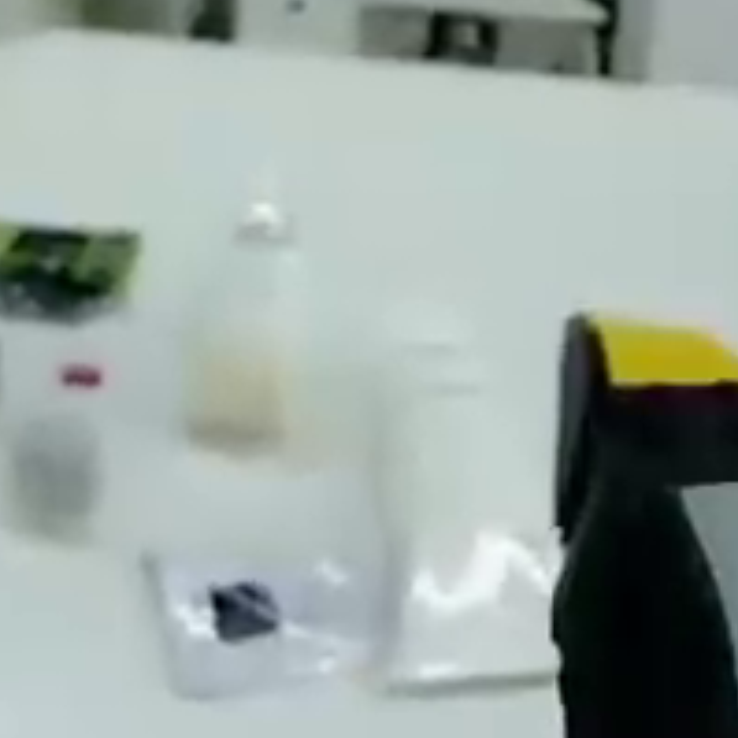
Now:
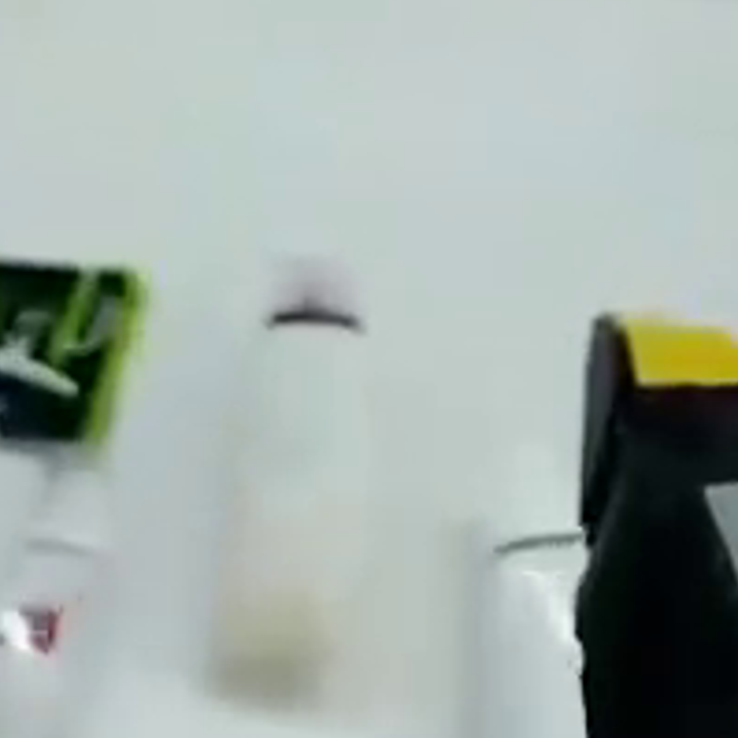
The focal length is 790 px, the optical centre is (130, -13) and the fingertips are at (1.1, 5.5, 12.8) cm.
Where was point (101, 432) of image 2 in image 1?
[115, 317]
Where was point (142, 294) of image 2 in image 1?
[145, 248]
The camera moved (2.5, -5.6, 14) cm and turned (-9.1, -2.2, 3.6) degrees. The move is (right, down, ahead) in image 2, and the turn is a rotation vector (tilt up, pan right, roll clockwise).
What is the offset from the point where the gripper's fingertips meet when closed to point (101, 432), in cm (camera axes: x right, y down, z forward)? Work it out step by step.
In image 1: (115, 317)
Lens distortion: too large to triangulate
Depth ≈ 24.8 cm
Right of the camera ≈ -1.0 cm
Down from the camera ≈ 15.7 cm
Offset = (right, down, depth) − fingertips = (-1.0, 15.7, 24.8) − (1.1, 5.5, 12.8) = (-2.1, 10.2, 12.0) cm
Would closing now pinch that exact spot? no
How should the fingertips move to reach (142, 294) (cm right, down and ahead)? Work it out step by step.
In image 1: (145, 248)
Lens distortion: significant, but it mostly cancels in the depth
Corrected for the turn = (145, 248) rotated by (9.1, 2.2, -3.6) degrees = (186, 113)
Parallax in y = 113 − 294 = -181 px
Pixels from centre = 113 − (-13) = 126 px
Depth = (focal length × move down − pixels from centre × move ahead) / parallax = (790 × (-5.6) − 126 × 14) / (-181) = (-4424 − 1764) / (-181) = -6188 / (-181) = 34.2 cm
Right of the camera ≈ 0.5 cm
Down from the camera ≈ 14.0 cm
Offset = (right, down, depth) − fingertips = (0.5, 14.0, 34.2) − (1.1, 5.5, 12.8) = (-0.6, 8.5, 21.4) cm
Would closing now pinch that exact spot? no
